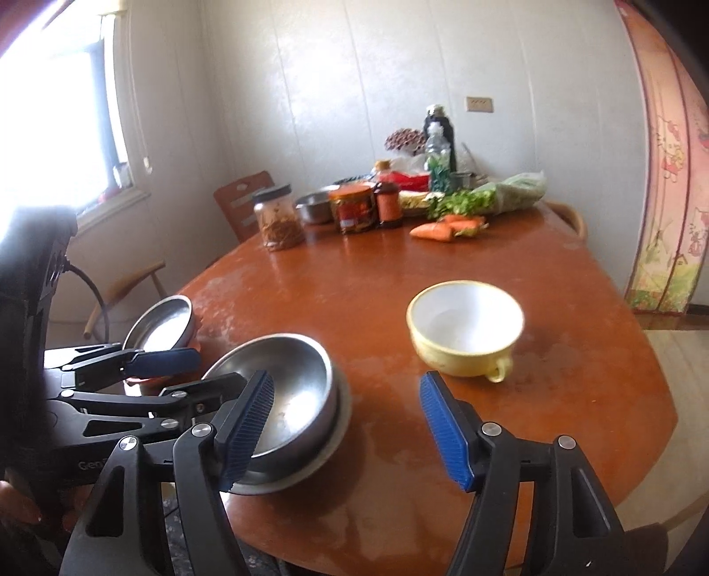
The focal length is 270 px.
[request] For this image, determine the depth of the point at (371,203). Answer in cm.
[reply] The depth is 57.9cm.
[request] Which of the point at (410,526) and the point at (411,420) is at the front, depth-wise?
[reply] Closer: the point at (410,526)
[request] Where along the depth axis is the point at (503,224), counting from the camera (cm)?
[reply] Close to 52.8cm.
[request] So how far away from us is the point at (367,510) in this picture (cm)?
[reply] 15.2cm.
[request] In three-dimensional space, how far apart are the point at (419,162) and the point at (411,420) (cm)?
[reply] They're about 79.3cm apart.
